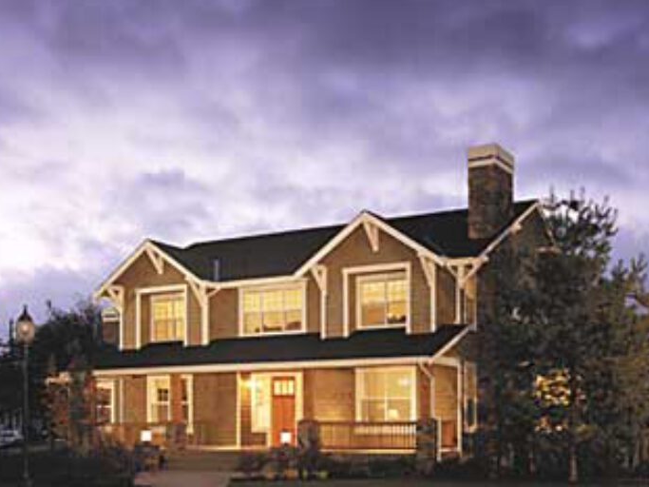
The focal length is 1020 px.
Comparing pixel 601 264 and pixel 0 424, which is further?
pixel 0 424

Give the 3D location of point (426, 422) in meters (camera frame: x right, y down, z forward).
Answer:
(2.79, 4.92, 27.98)

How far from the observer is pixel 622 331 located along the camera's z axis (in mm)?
23056

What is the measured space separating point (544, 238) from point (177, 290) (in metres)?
13.2

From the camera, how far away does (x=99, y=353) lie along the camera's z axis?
42.6 meters

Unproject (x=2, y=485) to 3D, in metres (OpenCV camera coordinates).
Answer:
(-8.80, 6.61, 27.91)

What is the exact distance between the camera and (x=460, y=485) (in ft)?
79.1

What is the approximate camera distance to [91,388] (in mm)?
34219

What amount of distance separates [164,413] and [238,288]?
504 cm

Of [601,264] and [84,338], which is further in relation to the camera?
[84,338]

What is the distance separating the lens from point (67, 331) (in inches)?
2346

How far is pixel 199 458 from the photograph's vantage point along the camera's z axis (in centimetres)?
3178

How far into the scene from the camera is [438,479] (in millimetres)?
25712

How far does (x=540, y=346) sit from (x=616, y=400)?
2070 mm

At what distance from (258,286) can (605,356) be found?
14835 millimetres

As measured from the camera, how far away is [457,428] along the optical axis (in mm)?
30157

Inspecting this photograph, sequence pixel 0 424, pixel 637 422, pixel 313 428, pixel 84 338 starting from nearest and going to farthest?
pixel 637 422, pixel 313 428, pixel 84 338, pixel 0 424

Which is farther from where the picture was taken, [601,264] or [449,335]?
[449,335]

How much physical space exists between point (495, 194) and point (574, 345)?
31.3 ft

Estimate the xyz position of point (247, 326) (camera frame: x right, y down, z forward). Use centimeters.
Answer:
(-268, 289, 3546)

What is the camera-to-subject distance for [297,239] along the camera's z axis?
38103 mm

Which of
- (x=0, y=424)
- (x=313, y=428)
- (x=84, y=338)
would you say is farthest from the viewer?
(x=0, y=424)

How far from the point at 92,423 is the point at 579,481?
1679 centimetres
